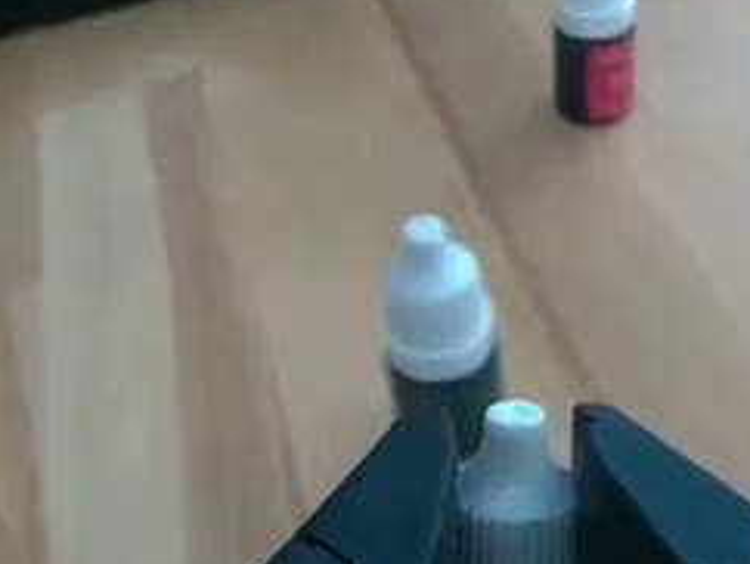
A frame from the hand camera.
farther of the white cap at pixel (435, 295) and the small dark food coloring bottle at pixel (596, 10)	small dark food coloring bottle
